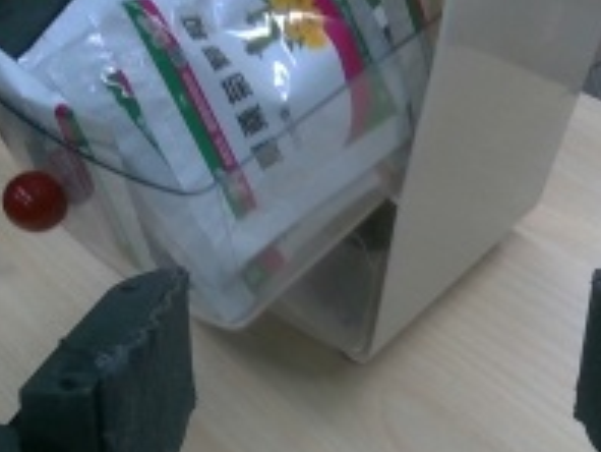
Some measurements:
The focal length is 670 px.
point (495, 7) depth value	19.9 cm
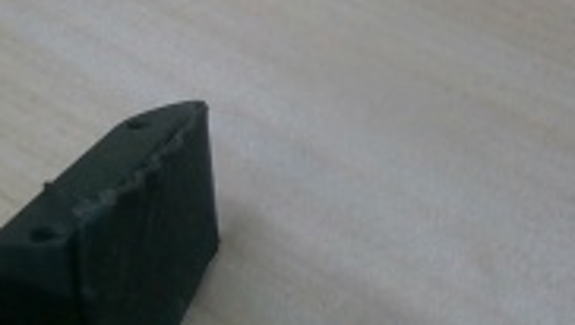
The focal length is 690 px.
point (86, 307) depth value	6.7 cm
